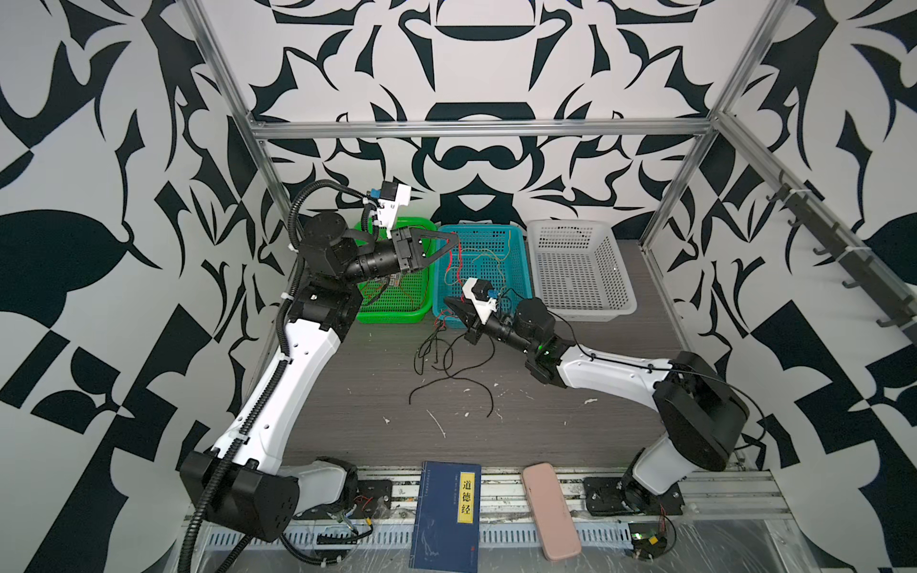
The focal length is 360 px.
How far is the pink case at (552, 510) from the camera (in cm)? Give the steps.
Edges: (534, 515), (569, 505)
Real span ~ 7.3 cm
Span in pixels = sqrt((569 - 534)**2 + (515 - 505)**2) = 36 px
Distance = focal length * real span / span in pixels = 360 * 7.3 / 36 = 73.0 cm
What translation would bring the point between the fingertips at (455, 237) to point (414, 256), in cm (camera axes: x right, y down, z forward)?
-6.3, 3.3, -3.1
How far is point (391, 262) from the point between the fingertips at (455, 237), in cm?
11.3
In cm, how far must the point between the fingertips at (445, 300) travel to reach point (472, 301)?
11.3
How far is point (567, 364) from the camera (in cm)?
61.3
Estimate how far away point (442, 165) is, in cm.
106.2
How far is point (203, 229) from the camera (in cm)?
81.0
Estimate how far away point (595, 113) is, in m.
0.956
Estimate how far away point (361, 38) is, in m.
0.808
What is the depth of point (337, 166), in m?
1.061
